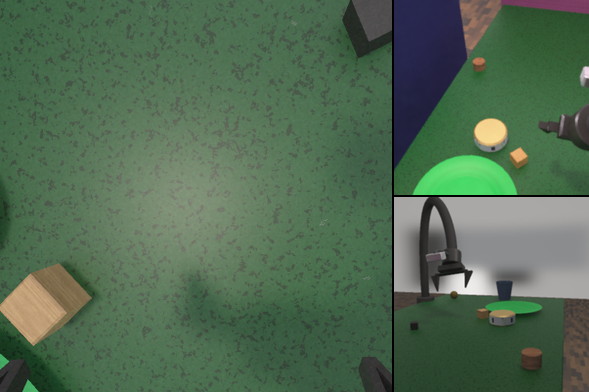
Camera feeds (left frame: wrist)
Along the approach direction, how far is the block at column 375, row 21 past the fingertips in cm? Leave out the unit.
12.5
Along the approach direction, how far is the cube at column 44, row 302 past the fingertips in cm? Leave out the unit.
7.3
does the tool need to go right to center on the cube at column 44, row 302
no
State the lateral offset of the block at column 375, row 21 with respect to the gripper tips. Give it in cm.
8.1 to the right
